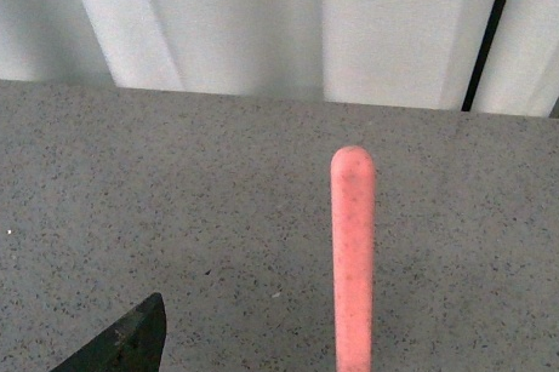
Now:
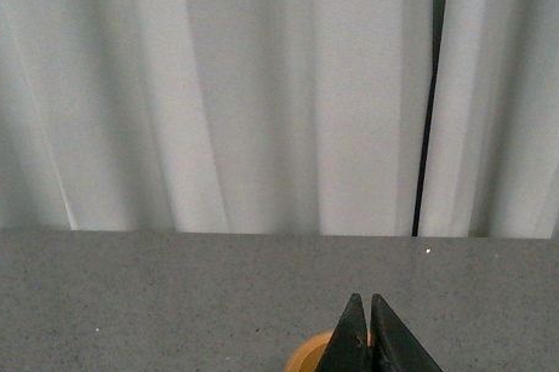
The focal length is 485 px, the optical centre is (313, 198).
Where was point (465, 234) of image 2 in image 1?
[545, 114]
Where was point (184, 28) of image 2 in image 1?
out of view
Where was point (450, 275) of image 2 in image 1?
[522, 189]
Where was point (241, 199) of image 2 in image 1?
[197, 43]
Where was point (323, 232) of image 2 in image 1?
[328, 98]
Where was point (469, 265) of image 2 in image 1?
[554, 173]
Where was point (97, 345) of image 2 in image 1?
out of view
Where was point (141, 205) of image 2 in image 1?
[51, 44]
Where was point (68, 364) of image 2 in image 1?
out of view
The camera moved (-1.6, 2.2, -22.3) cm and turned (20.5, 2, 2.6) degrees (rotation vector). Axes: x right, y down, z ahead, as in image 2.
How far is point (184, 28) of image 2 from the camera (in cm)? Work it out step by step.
Match in image 1: out of view, so can't triangulate
Depth by eye ≈ 49.6 cm
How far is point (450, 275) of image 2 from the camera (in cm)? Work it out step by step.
Match in image 1: (522, 189)
Lens distortion: small
Without the rotation = (522, 189) rotated by (-20.5, -2, -2.6) degrees = (517, 358)
Disparity in y = 358 - 275 = 83 px
Pixels from centre = 358 - 198 = 160 px
Depth = (focal length × move down - pixels from centre × move ahead) / disparity = (485 × 2.2 - 160 × (-22.3)) / 83 = (1067 - (-3568)) / 83 = 4635 / 83 = 55.8 cm
